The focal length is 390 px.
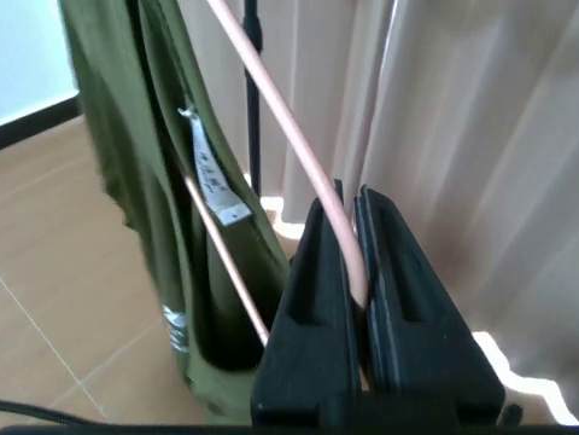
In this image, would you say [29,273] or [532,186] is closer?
[532,186]

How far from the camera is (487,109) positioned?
1.998 ft

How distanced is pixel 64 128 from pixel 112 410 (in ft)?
3.802

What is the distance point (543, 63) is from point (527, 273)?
436mm

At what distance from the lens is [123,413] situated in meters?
1.029

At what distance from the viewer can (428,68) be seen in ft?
2.049

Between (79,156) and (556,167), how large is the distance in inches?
62.15

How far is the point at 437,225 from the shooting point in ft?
2.755

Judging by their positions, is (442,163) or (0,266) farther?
(0,266)

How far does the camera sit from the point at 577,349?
81.2cm

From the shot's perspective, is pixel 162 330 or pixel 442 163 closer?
pixel 442 163

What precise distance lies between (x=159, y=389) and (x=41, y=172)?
0.971m

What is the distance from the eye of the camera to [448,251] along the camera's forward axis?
34.33 inches

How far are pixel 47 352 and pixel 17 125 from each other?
984mm

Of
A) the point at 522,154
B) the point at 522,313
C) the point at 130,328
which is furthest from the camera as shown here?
the point at 130,328

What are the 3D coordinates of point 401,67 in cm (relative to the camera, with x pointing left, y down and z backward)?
(-19.2, -25.6, -65.6)

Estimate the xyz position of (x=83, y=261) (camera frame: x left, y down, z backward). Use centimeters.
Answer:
(64.8, 14.1, -129.6)

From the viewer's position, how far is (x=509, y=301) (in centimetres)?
84.8

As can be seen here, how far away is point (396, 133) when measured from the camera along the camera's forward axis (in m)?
0.752

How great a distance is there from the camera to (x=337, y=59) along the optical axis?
72.7 cm

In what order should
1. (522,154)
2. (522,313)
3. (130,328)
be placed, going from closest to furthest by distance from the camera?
(522,154) → (522,313) → (130,328)

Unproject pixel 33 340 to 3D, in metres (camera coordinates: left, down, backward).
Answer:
(0.721, 0.347, -1.161)

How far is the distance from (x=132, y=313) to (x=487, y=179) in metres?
1.021
